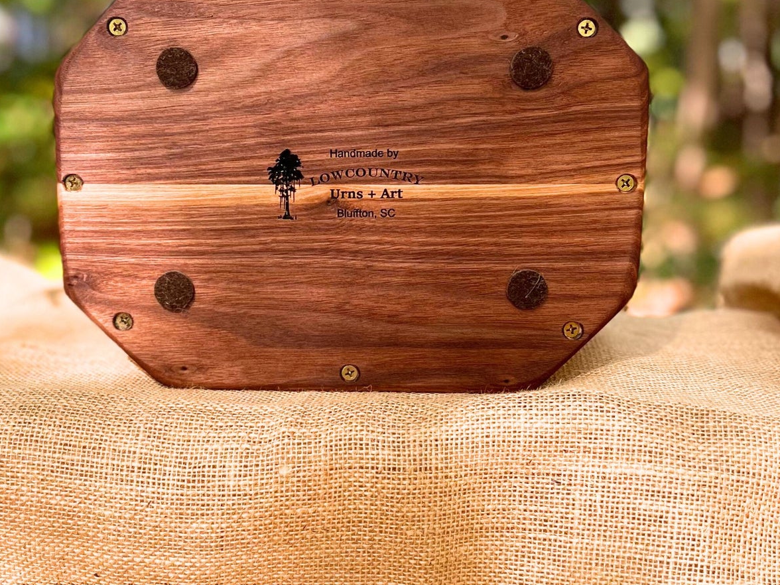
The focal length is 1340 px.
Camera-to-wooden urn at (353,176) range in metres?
0.50
